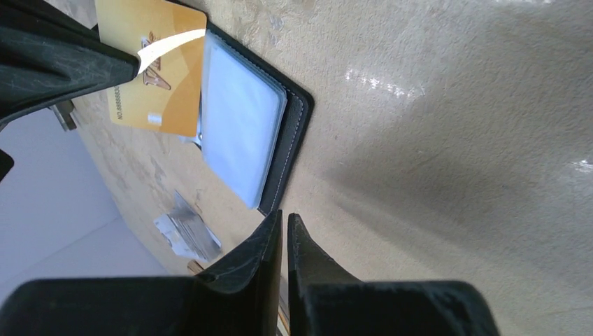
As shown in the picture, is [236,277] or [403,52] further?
[403,52]

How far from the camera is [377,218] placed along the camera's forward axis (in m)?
0.147

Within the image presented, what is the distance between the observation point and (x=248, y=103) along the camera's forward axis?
152 millimetres

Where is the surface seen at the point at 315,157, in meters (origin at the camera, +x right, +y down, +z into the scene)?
(0.007, -0.007, 0.155)

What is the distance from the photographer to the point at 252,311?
60 millimetres

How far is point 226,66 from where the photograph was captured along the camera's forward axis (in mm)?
151

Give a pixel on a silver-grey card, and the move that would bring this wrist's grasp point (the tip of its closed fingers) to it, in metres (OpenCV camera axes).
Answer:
[183,229], offset (-0.120, 0.040, 0.177)

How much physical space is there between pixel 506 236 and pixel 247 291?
0.097 m

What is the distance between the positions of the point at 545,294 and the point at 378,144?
0.267 feet

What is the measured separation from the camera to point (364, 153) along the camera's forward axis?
0.435ft

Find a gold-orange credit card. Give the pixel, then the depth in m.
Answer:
[150, 70], 0.175 m

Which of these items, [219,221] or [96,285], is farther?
[219,221]

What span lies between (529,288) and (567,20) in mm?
92

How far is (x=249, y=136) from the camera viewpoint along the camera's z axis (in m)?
0.165

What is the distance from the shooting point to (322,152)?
0.150 m

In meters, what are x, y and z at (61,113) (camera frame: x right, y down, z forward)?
(-0.410, -0.097, 0.507)

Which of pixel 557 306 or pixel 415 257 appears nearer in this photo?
pixel 557 306

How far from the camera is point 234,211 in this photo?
0.859 ft

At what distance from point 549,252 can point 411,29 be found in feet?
0.286
